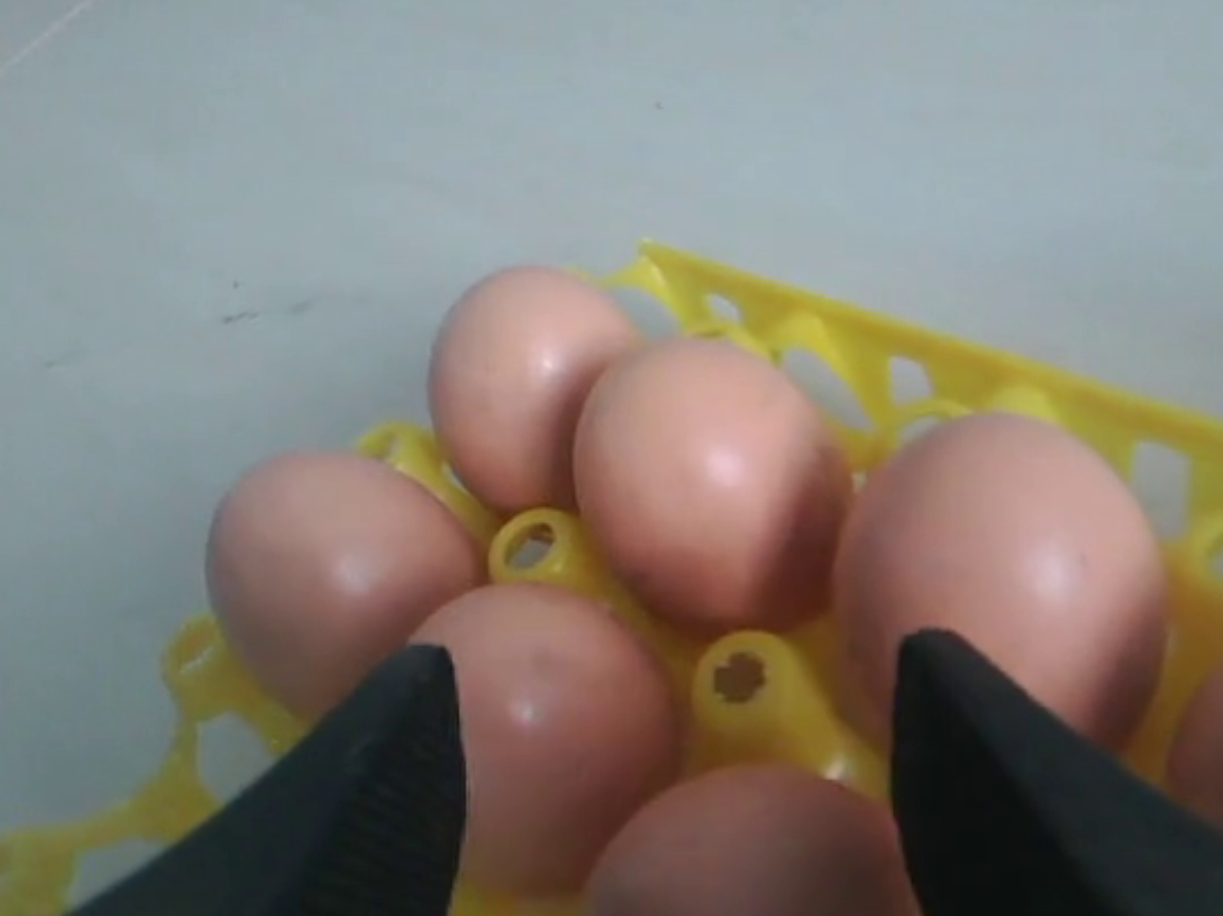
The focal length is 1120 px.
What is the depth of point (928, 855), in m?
0.11
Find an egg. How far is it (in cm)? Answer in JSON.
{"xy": [744, 887], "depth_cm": 11.4}
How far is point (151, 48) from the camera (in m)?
0.54
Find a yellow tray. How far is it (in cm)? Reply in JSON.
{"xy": [960, 373], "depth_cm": 19.5}
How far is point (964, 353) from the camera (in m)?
0.19
